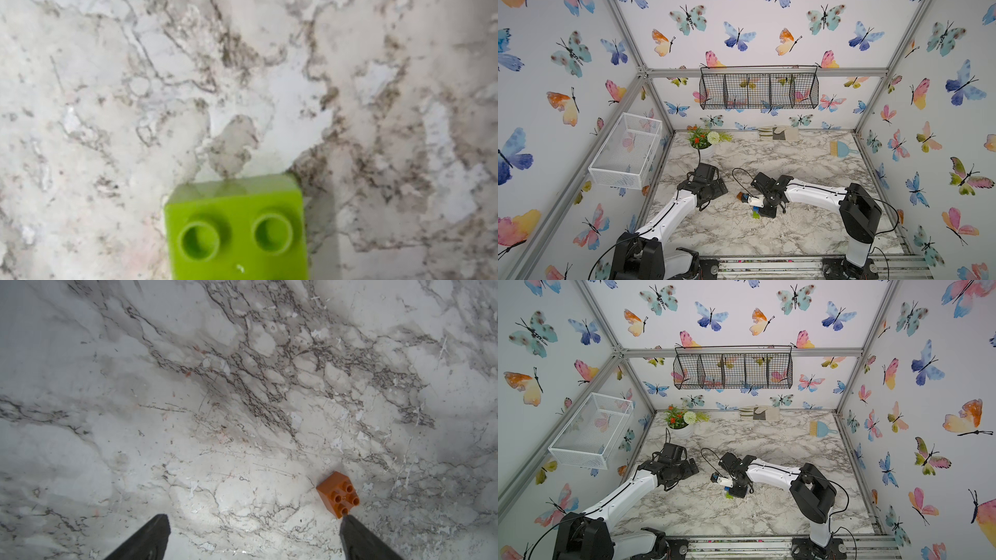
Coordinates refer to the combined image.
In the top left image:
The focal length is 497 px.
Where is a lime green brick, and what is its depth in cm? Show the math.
Position in the image: (238, 258)
Endpoints: (171, 263), (307, 250)
Apparent size = √((307 - 171)² + (263 - 250)²) = 137 px
Real size ≈ 3.1 cm
Distance from the camera = focal length · real size / apparent size = 497 · 3.1 / 137 = 11.2 cm
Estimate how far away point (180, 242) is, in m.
0.11
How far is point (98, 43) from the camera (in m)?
0.12
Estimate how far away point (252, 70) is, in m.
0.12
